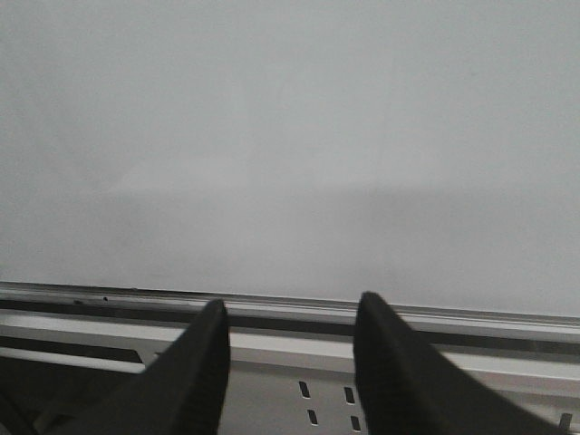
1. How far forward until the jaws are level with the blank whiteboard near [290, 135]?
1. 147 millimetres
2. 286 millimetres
1.
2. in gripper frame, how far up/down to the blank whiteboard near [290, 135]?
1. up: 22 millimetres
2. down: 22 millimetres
1.
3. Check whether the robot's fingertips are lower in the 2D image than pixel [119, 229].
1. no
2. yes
2.
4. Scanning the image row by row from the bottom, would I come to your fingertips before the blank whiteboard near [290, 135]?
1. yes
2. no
1.
